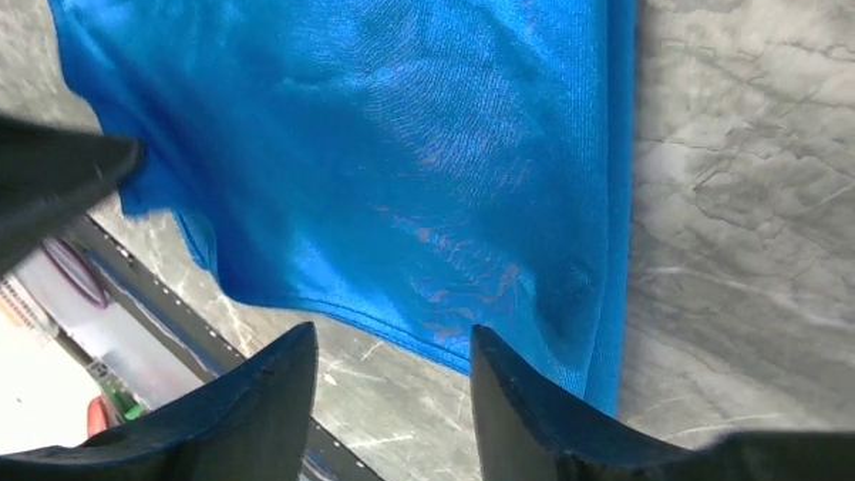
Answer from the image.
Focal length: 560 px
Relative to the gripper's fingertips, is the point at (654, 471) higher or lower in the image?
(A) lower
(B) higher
(A) lower
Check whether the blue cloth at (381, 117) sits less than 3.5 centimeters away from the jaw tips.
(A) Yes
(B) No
(B) No
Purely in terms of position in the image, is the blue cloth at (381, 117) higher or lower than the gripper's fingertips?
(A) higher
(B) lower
(A) higher
